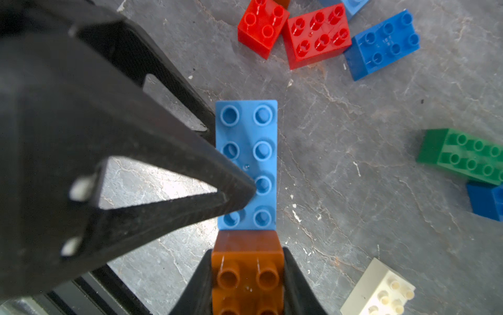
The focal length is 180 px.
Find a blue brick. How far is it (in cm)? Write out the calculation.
Position in the image: (390, 40)
Opposite edges: (372, 27), (391, 63)
Apparent span = sqrt((391 - 372)^2 + (63 - 27)^2) = 41 px
Physical span ≈ 3.2 cm
Depth = focal length * physical span / apparent span = 180 * 3.2 / 41 = 14.0 cm
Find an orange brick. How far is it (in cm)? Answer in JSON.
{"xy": [247, 254], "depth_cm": 7.7}
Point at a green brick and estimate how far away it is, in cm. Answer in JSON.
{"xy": [453, 150], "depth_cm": 15.3}
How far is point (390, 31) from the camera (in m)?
0.144
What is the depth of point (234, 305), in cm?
7.7
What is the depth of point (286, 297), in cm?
7.6
